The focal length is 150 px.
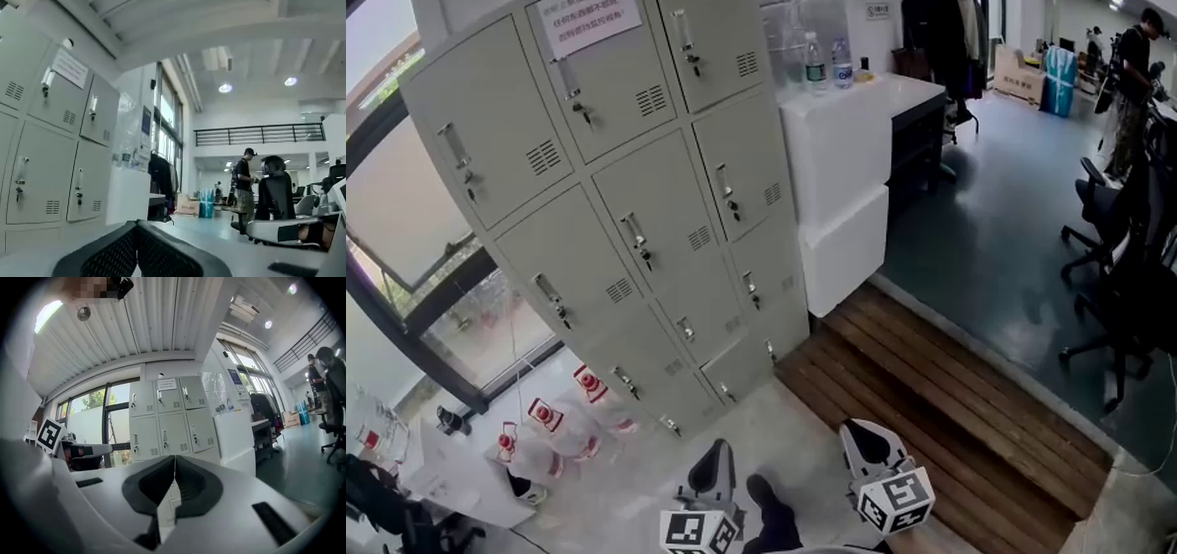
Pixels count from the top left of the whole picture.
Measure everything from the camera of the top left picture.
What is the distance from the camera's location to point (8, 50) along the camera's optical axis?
31.8 centimetres

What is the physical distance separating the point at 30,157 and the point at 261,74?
6869 mm

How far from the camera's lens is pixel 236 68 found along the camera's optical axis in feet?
17.420

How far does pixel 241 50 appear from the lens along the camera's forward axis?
14.747ft

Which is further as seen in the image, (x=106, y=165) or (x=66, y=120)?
(x=106, y=165)

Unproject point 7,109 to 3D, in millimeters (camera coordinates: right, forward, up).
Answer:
(-595, 334, 125)

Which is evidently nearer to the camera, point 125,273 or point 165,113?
point 125,273

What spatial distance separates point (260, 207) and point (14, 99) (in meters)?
2.186

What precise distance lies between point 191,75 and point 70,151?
534.0 centimetres

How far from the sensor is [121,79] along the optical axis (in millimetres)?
1862

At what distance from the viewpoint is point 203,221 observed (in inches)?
146.68

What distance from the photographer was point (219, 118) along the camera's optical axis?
22.066ft

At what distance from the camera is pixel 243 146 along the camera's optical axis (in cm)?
621.2

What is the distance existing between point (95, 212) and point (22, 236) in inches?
17.06

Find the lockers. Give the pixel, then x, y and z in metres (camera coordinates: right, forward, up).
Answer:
(23,161), at (-0.565, 0.384, -0.085)

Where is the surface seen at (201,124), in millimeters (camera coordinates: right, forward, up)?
(1254, 6826, 590)

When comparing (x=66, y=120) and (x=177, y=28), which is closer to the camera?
(x=66, y=120)

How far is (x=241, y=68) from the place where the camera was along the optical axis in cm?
527.4
